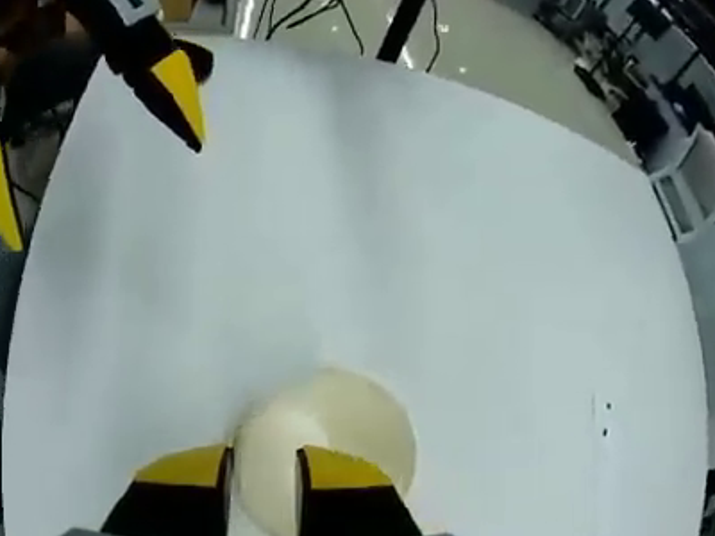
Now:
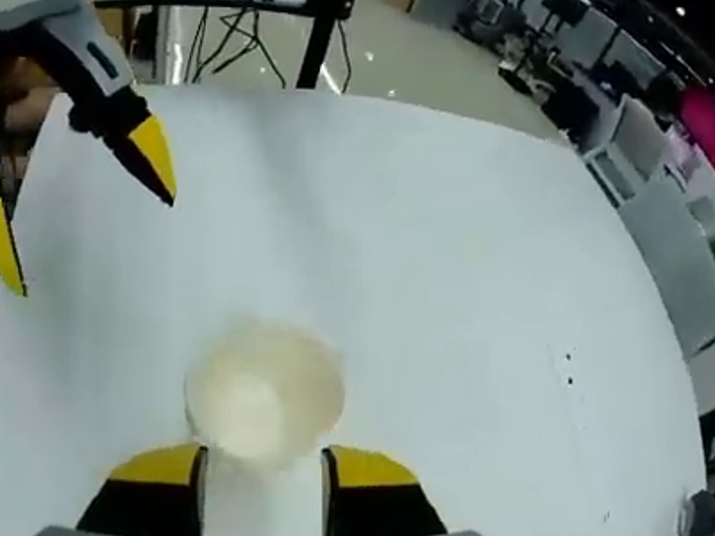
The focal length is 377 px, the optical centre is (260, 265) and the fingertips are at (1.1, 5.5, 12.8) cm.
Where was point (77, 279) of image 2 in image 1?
[110, 246]
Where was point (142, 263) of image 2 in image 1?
[184, 236]
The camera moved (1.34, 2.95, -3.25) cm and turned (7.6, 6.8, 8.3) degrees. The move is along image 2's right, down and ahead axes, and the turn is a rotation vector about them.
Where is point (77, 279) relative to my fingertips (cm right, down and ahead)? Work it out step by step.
In image 1: (110, 246)
Lens distortion: large, but it has little effect on this depth
Without the rotation = (110, 246) rotated by (-7.6, -6.8, -8.3) degrees = (57, 323)
Disparity in y = 323 − 279 = 44 px
Pixels from centre = 323 − 265 = 58 px
Depth = (focal length × move down − pixels from centre × move ahead) / disparity = (377 × 2.95 − 58 × (-3.25)) / 44 = (1112.15 − (-188.5)) / 44 = 1300.65 / 44 = 29.6 cm
Right of the camera ≈ -15.7 cm
Down from the camera ≈ 1.2 cm
Offset = (right, down, depth) − fingertips = (-15.7, 1.2, 29.6) − (1.1, 5.5, 12.8) = (-16.8, -4.3, 16.8) cm
If I closed now, would that point be between the fingertips? no
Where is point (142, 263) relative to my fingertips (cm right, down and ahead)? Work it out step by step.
In image 1: (184, 236)
Lens distortion: small
Without the rotation = (184, 236) rotated by (-7.6, -6.8, -8.3) degrees = (136, 301)
Disparity in y = 301 − 263 = 38 px
Pixels from centre = 301 − 265 = 36 px
Depth = (focal length × move down − pixels from centre × move ahead) / disparity = (377 × 2.95 − 36 × (-3.25)) / 38 = (1112.15 − (-117)) / 38 = 1229.15 / 38 = 32.3 cm
Right of the camera ≈ -10.6 cm
Down from the camera ≈ -0.2 cm
Offset = (right, down, depth) − fingertips = (-10.6, -0.2, 32.3) − (1.1, 5.5, 12.8) = (-11.7, -5.7, 19.5) cm
If I closed now, would that point be between the fingertips? no
